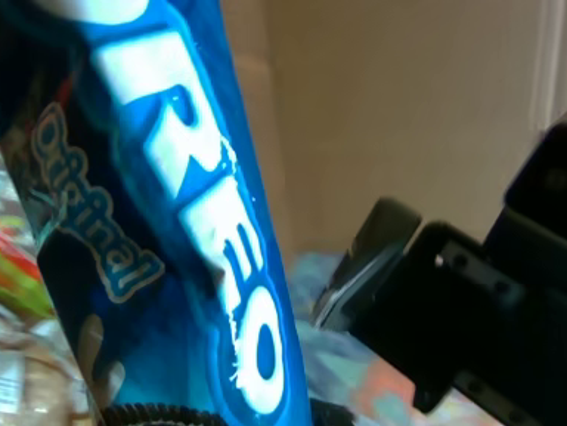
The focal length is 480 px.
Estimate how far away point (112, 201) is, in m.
0.070
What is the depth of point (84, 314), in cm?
7.3
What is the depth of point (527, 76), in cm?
75.8
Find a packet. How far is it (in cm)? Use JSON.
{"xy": [101, 73], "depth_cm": 6.9}
